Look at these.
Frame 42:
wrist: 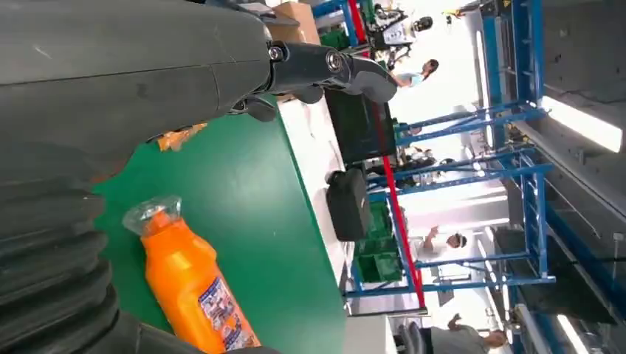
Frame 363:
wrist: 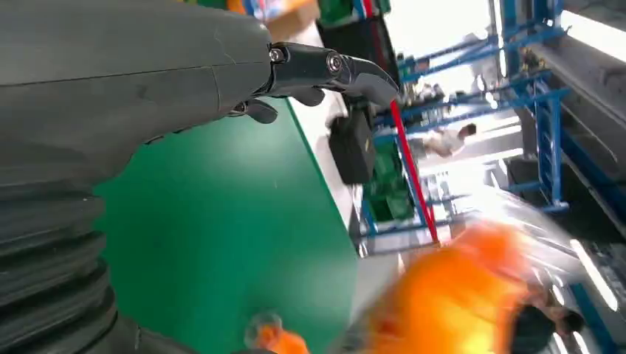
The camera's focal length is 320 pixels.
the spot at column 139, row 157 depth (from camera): 40.5 cm.
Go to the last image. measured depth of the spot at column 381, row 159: 279.2 cm.
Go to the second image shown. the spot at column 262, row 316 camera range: 55.9 cm.
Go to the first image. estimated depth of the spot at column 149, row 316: 35.9 cm.
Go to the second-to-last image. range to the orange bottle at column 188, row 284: 33.6 cm.
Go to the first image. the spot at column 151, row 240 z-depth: 33.8 cm.
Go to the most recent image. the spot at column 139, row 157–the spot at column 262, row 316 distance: 33.9 cm.
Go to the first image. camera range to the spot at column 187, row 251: 34.5 cm.
